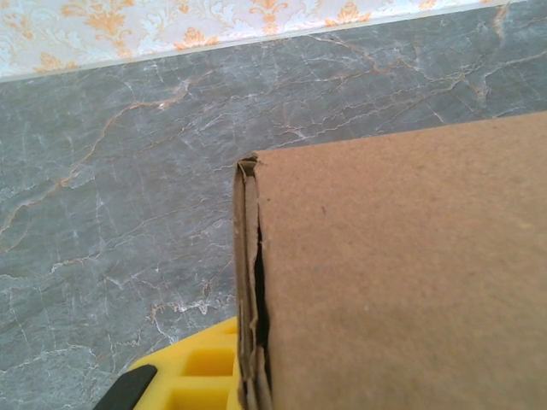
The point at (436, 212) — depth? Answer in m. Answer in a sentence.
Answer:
The estimated depth of the point at (436, 212) from the camera is 0.060 m.
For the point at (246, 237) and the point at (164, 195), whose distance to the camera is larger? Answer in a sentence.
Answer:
Checking the point at (246, 237) against the point at (164, 195), the farther from the camera turns out to be the point at (164, 195).
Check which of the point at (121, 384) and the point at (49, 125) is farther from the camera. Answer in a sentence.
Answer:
In terms of distance to the camera, between the point at (121, 384) and the point at (49, 125) the larger belongs to the point at (49, 125).
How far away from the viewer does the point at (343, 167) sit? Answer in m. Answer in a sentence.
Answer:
From the viewpoint of this photo, the point at (343, 167) is 0.069 m away.
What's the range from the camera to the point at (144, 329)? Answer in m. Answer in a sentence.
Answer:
From the lens, the point at (144, 329) is about 0.205 m away.
